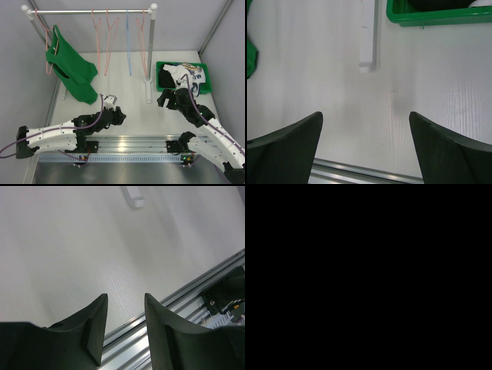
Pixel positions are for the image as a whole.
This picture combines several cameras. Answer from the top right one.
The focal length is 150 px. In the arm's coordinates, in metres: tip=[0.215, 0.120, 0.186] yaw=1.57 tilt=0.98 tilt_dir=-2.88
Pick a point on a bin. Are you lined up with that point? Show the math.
Bin: pixel (438, 17)
Spot straight below the gripper: (396, 107)
Error right in the picture ~ 0.079 m
Error up in the picture ~ 0.143 m
Picture right, in the arm's axes = (cos(yaw), sin(yaw)) = (cos(1.57), sin(1.57)) = (0.001, 1.000)
Picture up, in the arm's axes = (-sin(yaw), cos(yaw)) = (-1.000, 0.001)
Move = error right * picture right + error up * picture up = 0.079 * (0.001, 1.000) + 0.143 * (-1.000, 0.001) = (-0.143, 0.079) m
Target = tip + move = (0.215, 0.120) + (-0.143, 0.079) = (0.072, 0.199) m
Length of the move = sqrt((-0.143)**2 + 0.079**2) = 0.163 m
Lined up (within 0.02 m)? 0.163 >= 0.02, so no
